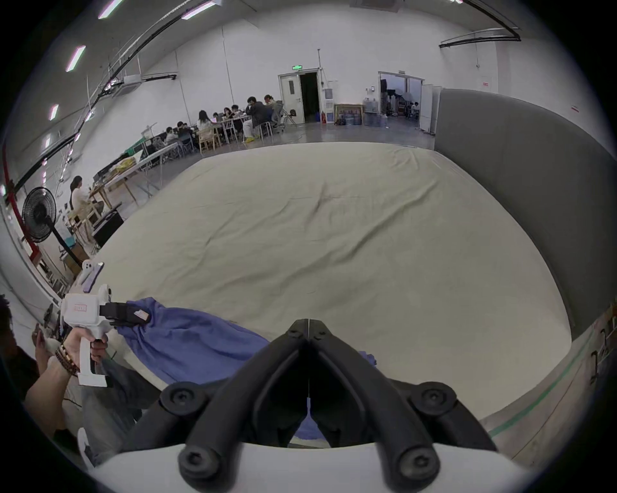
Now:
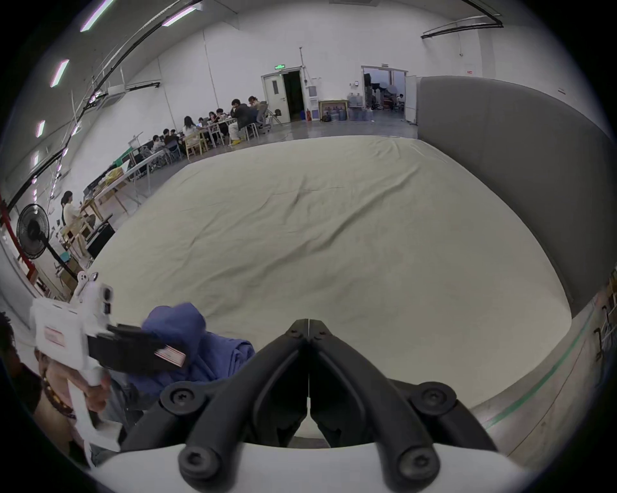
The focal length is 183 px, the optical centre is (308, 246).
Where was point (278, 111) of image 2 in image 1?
[293, 111]
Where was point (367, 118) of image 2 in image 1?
[382, 125]
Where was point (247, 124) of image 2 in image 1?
[261, 122]
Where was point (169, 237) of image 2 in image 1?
[182, 234]
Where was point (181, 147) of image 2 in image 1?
[194, 140]
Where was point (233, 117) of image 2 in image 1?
[248, 114]
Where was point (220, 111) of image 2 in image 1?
[235, 107]
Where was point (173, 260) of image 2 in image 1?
[186, 259]
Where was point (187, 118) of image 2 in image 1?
[202, 113]
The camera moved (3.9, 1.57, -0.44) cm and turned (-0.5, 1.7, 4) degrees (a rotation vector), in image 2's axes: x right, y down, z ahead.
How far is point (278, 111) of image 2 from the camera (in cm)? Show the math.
In image 1: (293, 111)
Lens distortion: too large to triangulate
Depth by eye: about 526.8 cm
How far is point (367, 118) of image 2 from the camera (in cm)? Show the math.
In image 1: (382, 125)
Lens distortion: too large to triangulate
Depth by eye: about 496.2 cm
